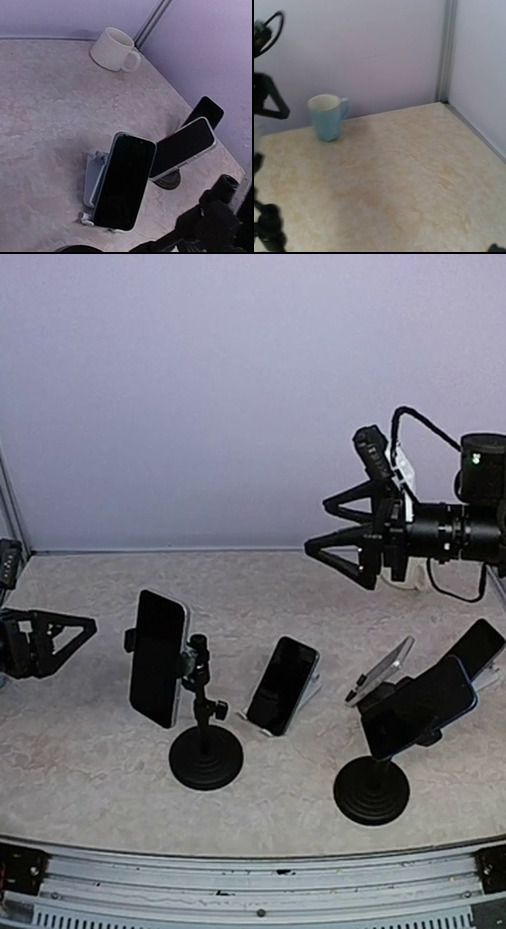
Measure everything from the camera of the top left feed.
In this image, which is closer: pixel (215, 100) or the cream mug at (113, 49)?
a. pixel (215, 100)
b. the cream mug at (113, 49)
b

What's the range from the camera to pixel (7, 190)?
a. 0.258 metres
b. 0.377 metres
b

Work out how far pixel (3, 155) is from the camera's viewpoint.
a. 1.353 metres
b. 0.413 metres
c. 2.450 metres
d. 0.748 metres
b

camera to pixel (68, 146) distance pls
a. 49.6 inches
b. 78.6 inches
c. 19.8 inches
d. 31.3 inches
c

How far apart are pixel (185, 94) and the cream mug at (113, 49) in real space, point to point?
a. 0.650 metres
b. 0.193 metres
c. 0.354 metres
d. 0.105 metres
c

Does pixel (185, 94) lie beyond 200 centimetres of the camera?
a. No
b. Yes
a

